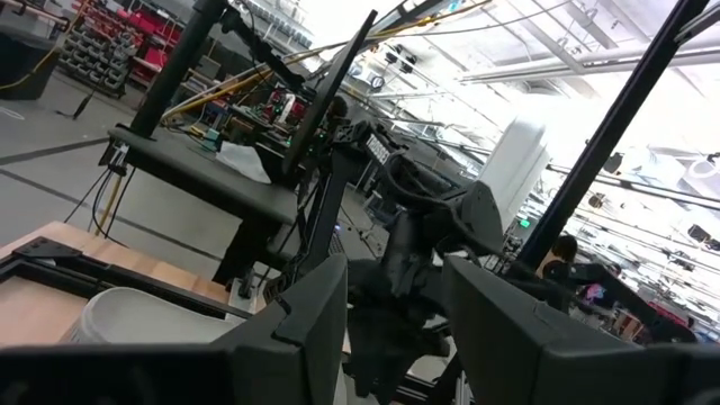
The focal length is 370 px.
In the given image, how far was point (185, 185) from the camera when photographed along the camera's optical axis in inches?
33.58

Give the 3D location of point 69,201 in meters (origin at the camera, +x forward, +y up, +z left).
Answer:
(2.331, 0.026, 1.902)

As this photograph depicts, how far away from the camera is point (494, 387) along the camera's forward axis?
0.074 metres

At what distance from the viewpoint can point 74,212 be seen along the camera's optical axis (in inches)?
88.62

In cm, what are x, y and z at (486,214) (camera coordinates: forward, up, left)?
(38.0, -0.9, -12.8)

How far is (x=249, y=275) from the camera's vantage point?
807 mm

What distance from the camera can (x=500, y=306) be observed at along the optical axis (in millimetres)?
71

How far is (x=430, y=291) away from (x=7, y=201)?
264.4 centimetres

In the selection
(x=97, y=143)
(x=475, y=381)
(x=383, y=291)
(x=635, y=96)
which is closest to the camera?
(x=475, y=381)

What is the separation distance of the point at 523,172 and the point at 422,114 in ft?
5.675

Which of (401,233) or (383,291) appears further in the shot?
(401,233)

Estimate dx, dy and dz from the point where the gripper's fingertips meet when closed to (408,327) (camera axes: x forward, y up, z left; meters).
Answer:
(0.245, -0.100, -0.034)

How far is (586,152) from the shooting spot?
626 millimetres

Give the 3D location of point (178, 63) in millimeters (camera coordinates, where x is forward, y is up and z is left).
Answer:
(854, 336, 437)

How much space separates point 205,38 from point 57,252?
1.897 ft

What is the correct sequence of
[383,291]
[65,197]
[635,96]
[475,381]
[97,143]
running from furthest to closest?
[97,143]
[65,197]
[635,96]
[383,291]
[475,381]

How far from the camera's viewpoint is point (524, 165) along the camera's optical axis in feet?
11.856

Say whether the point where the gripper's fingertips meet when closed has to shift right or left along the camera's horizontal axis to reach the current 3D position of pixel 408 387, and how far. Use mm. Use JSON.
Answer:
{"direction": "right", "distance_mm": 81}

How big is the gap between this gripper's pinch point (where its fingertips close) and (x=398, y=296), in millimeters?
255

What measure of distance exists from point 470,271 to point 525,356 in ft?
0.099

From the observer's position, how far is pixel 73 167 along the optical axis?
2785 millimetres

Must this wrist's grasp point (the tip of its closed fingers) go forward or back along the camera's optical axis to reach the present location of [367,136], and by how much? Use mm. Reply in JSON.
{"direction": "forward", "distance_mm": 480}

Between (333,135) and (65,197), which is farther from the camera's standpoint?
(65,197)

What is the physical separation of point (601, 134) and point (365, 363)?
55.4 centimetres

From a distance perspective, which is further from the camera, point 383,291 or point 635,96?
point 635,96

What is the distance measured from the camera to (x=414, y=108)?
4.875m
